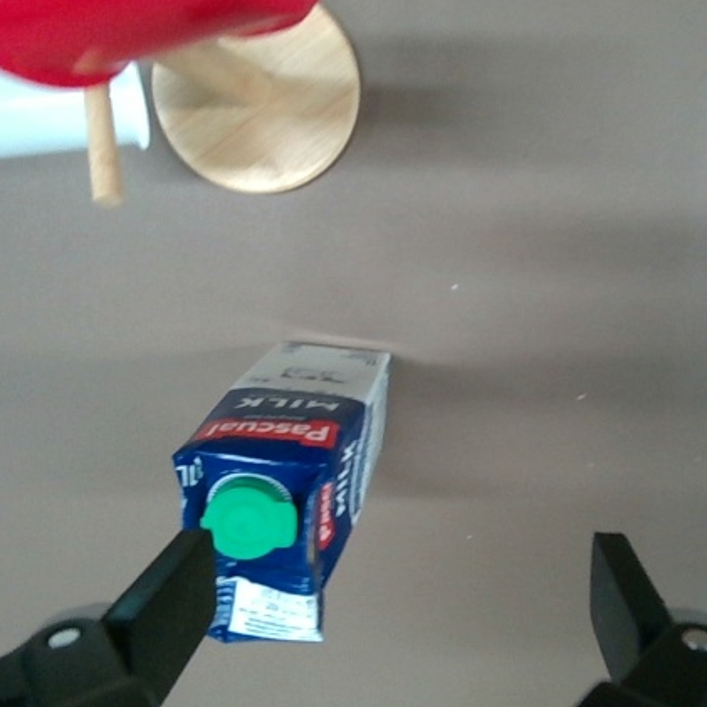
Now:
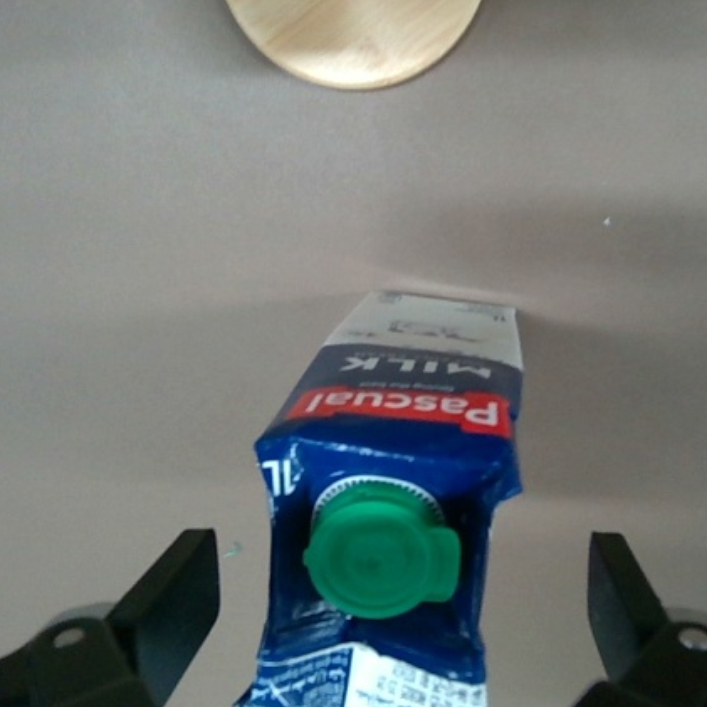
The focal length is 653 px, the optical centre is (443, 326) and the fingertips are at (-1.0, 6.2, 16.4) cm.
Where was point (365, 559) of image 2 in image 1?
[238, 523]
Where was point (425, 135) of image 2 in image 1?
[316, 226]
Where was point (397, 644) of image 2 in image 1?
[261, 575]
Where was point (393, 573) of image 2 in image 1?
[255, 531]
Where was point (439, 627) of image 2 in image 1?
[287, 564]
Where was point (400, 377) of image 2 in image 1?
[273, 411]
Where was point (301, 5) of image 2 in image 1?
[219, 134]
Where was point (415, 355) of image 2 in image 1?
[290, 395]
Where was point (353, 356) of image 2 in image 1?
[247, 397]
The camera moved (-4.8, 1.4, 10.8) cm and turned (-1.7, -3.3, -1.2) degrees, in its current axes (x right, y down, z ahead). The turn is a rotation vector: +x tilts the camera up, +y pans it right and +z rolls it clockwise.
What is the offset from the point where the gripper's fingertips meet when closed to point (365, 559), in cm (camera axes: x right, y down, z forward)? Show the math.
In image 1: (238, 523)
Lens distortion: small
Without the rotation = (238, 523) rotated by (1.7, 3.3, 1.2) degrees = (276, 495)
Disparity in x = 276 - 365 = -89 px
Pixels from centre = 276 - 443 = -167 px
Depth = (focal length × move right - pixels from centre × move ahead) / disparity = (653 × (-4.8) - (-167) × 10.8) / (-89) = (-3134.4 - (-1803.6)) / (-89) = -1330.8 / (-89) = 15.0 cm
Right of the camera = (x - centre x) × depth / focal length = (365 - 443) × 15.0 / 653 = -1.8 cm
Down from the camera = (y - centre y) × depth / focal length = (559 - 326) × 15.0 / 653 = 5.4 cm
Offset = (right, down, depth) - fingertips = (-1.8, 5.4, 15.0) - (-1.0, 6.2, 16.4) = (-0.8, -0.8, -1.4) cm
Between the fingers? maybe
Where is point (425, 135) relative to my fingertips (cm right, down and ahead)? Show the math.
In image 1: (316, 226)
Lens distortion: small
Without the rotation = (316, 226) rotated by (1.7, 3.3, 1.2) degrees = (356, 205)
Disparity in y = 205 - 135 = 70 px
Pixels from centre = 205 - 326 = -121 px
Depth = (focal length × move down - pixels from centre × move ahead) / disparity = (653 × 1.4 - (-121) × 10.8) / 70 = (914.2 - (-1306.8)) / 70 = 2221 / 70 = 31.7 cm
Right of the camera = (x - centre x) × depth / focal length = (425 - 443) × 31.7 / 653 = -0.9 cm
Down from the camera = (y - centre y) × depth / focal length = (135 - 326) × 31.7 / 653 = -9.3 cm
Offset = (right, down, depth) - fingertips = (-0.9, -9.3, 31.7) - (-1.0, 6.2, 16.4) = (0.1, -15.5, 15.3) cm
Between the fingers? no
